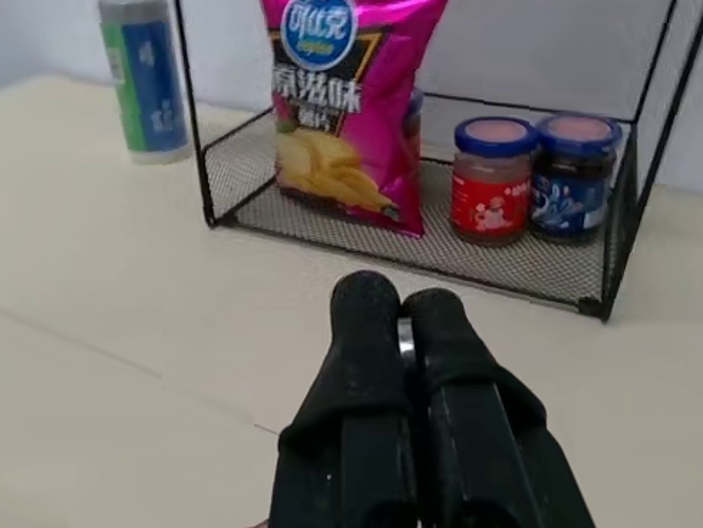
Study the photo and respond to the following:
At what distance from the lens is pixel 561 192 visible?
1.382 ft

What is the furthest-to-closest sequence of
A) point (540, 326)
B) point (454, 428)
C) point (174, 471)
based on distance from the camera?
point (540, 326) > point (174, 471) > point (454, 428)

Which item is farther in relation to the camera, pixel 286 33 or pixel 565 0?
pixel 565 0

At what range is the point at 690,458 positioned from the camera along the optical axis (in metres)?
0.28

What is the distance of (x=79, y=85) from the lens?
0.79 metres

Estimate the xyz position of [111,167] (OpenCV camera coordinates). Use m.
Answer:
(-0.241, -0.097, 0.562)

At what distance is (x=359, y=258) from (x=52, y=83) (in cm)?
62.7

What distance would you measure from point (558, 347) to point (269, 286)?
0.636 feet

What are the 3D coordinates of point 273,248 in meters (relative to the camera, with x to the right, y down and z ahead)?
(-0.060, -0.011, 0.436)

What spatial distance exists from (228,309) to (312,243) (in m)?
0.09

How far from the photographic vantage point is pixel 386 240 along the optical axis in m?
0.44

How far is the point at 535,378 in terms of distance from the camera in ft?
1.06

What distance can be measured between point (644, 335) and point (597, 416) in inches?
3.34

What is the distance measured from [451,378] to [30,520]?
25.3cm

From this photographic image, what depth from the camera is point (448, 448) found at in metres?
0.06

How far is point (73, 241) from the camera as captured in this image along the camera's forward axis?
443mm

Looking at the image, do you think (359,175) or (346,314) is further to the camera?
(359,175)

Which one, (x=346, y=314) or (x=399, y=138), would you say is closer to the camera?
(x=346, y=314)

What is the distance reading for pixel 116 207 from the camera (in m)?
0.49

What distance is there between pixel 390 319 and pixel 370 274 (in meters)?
0.01

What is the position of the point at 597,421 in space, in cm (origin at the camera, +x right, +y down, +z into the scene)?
(13.0, 8.3, 29.8)

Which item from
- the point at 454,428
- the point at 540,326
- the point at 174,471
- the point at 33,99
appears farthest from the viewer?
the point at 33,99

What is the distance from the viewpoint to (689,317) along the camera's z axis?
371mm
